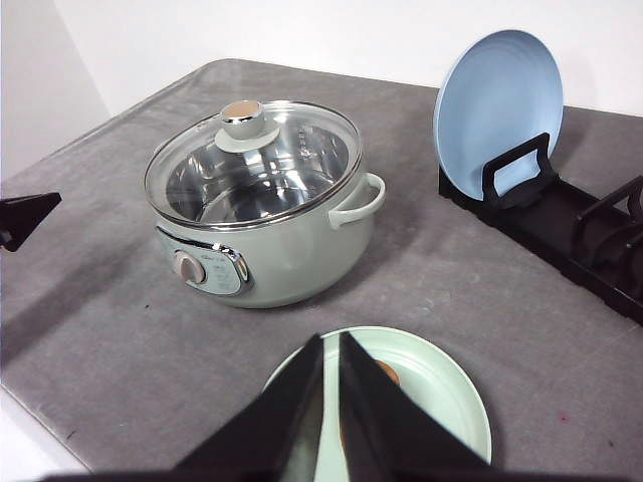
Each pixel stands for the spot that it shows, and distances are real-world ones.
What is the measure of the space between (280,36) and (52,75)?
880 mm

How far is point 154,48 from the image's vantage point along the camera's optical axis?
1.260 m

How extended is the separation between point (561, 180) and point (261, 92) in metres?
0.611

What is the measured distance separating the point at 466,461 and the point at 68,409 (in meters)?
0.501

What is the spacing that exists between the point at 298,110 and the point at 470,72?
0.208 metres

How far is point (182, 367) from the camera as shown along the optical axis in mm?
477

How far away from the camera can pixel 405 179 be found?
2.173 ft

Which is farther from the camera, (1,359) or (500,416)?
(1,359)

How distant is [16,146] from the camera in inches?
55.53

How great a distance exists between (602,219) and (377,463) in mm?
549

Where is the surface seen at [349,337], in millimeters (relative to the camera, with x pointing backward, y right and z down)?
(-124, 5, 27)

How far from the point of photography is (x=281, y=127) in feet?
1.874

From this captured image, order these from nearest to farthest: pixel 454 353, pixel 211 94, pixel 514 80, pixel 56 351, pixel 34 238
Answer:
pixel 454 353 → pixel 56 351 → pixel 514 80 → pixel 34 238 → pixel 211 94

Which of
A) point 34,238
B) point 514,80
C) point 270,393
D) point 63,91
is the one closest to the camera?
point 270,393

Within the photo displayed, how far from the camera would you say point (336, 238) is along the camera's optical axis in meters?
0.464

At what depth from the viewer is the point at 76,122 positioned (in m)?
1.541

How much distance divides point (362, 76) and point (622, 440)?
776 mm

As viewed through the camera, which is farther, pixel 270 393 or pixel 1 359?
pixel 1 359

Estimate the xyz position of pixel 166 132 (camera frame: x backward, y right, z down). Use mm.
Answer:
(-873, -314, -206)

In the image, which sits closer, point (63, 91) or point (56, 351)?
point (56, 351)

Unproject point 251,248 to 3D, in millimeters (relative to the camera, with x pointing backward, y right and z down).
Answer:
(-433, -75, 8)

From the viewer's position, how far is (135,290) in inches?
22.41

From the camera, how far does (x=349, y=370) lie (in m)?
0.102
